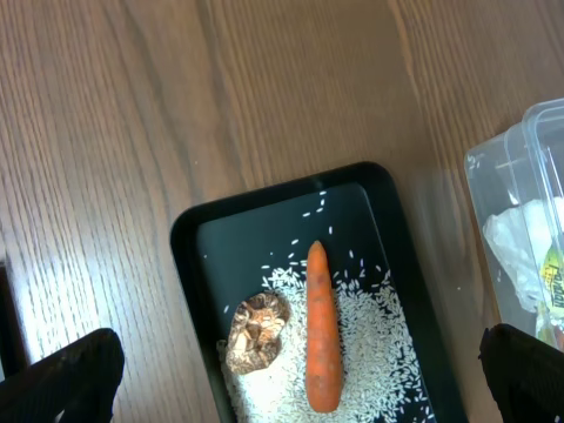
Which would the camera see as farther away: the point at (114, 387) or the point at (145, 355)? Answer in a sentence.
I think the point at (145, 355).

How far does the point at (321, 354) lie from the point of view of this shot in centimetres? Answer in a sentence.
It's 30 centimetres away.

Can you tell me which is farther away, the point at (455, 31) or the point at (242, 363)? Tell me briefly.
Farther: the point at (455, 31)

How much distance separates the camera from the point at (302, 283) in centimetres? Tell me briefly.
Looks like 33 centimetres.

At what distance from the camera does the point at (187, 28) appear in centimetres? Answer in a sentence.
That's 34 centimetres.

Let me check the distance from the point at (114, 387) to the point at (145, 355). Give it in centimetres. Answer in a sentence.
They're about 23 centimetres apart.

